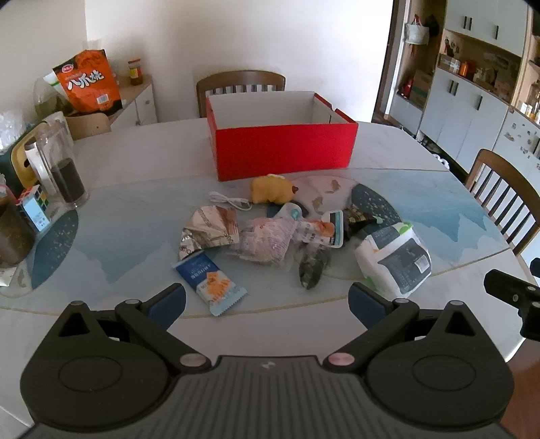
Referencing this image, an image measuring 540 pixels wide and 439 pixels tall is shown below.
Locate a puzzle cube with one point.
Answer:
(34, 206)

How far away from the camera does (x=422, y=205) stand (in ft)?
1.50

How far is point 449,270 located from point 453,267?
0.01 m

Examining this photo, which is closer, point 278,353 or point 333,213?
point 278,353

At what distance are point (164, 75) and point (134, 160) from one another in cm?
85.0

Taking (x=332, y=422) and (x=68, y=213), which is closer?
(x=332, y=422)

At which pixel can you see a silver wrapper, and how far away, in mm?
[211,230], 326 mm

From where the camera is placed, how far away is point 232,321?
0.28 metres

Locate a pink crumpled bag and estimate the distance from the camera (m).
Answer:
(267, 241), 0.324 m

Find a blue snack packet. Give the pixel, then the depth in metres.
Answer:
(211,282), 0.300 metres

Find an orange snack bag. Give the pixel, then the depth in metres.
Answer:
[89, 83], 0.551 metres

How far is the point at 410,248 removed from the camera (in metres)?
0.32

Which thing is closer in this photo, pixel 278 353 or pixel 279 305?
pixel 278 353

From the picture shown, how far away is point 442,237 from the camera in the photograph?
39.3 cm

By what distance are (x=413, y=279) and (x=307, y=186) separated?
264 mm

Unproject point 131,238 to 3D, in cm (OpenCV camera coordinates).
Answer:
(-21.5, 2.1, 36.1)

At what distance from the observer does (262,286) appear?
31.7 cm

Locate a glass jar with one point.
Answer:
(64, 169)

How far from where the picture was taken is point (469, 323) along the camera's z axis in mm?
63

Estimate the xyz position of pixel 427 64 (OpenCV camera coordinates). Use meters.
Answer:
(1.889, -1.891, 2.072)

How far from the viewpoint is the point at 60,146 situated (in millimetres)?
349

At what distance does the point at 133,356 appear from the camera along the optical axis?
2.18 inches

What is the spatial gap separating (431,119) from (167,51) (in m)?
2.54
